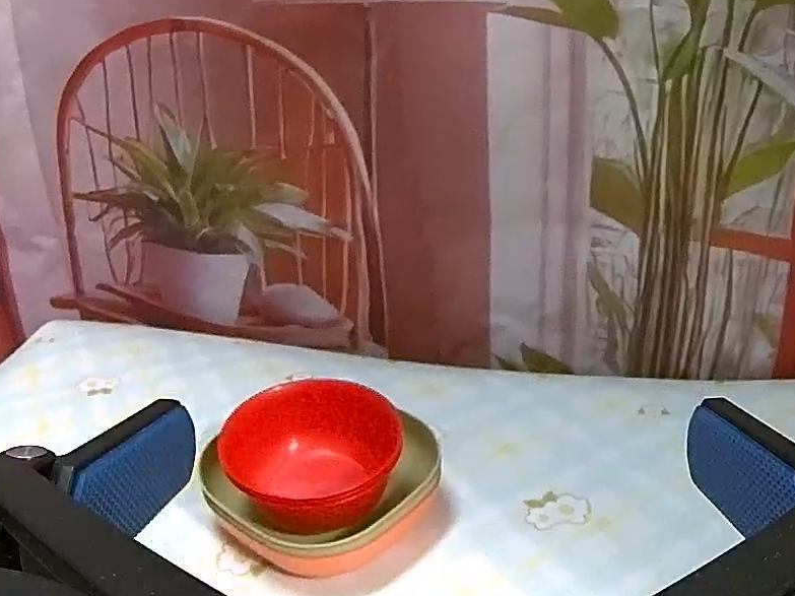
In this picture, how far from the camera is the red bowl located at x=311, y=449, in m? Looks like 0.520 metres.
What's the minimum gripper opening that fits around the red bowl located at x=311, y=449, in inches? Best guess: 4.7 inches.
